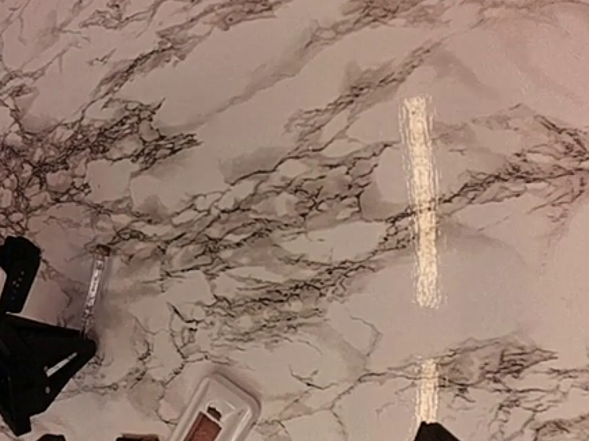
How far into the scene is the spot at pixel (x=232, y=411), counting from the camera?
31.4 cm
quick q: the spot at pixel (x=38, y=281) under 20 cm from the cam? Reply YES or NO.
NO
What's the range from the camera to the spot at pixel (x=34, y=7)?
46.9 cm
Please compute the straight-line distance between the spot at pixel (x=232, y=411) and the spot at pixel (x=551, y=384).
22.1 cm
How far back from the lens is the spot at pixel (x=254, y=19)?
36.2 cm
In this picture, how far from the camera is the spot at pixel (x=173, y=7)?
39.2 cm
